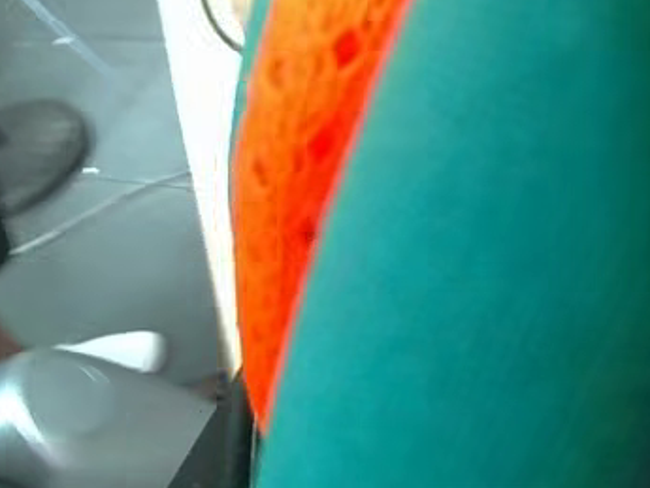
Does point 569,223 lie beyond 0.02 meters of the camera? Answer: Yes.
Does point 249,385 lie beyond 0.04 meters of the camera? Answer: Yes.
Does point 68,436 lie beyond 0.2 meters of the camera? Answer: Yes.
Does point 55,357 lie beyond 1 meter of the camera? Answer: No.
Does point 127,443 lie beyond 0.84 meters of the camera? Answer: No.
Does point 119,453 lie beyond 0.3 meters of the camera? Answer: Yes.
